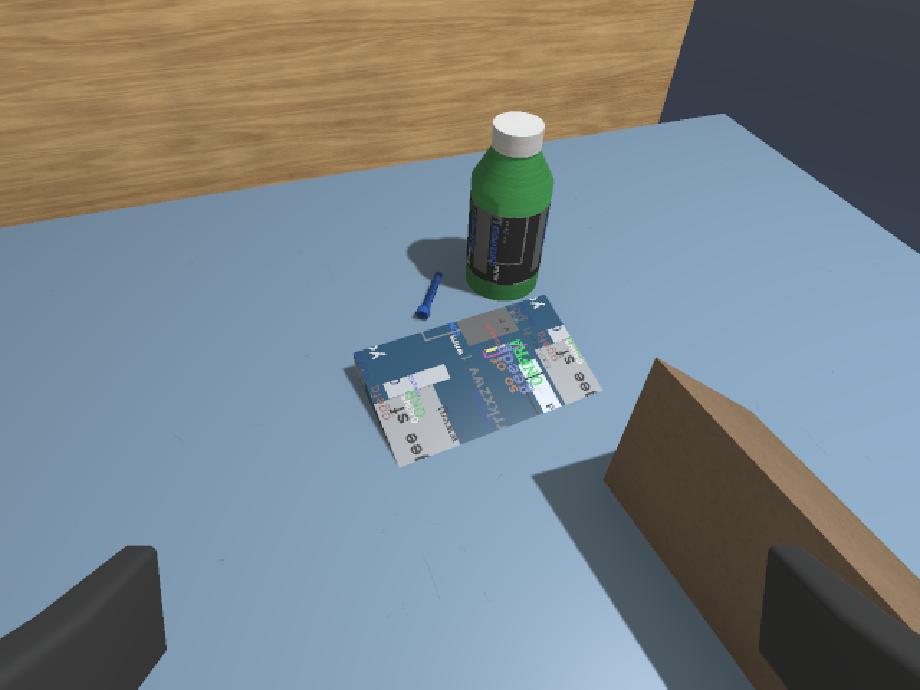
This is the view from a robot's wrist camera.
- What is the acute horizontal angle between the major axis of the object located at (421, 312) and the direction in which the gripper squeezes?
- Around 76 degrees
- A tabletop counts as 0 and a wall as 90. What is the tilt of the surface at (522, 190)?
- Around 61 degrees
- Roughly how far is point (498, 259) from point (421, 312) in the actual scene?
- Around 6 cm
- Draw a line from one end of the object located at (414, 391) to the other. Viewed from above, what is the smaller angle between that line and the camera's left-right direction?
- Around 25 degrees
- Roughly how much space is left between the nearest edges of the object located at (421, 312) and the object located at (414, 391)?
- Around 2 cm
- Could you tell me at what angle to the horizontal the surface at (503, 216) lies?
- Around 90 degrees
